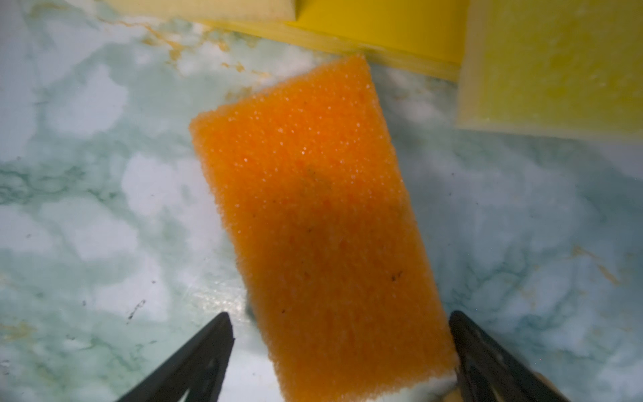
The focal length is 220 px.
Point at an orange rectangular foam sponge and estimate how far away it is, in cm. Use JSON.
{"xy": [295, 151], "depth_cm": 8.2}
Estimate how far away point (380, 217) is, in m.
0.08
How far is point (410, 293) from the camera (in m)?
0.08
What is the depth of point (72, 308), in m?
0.11
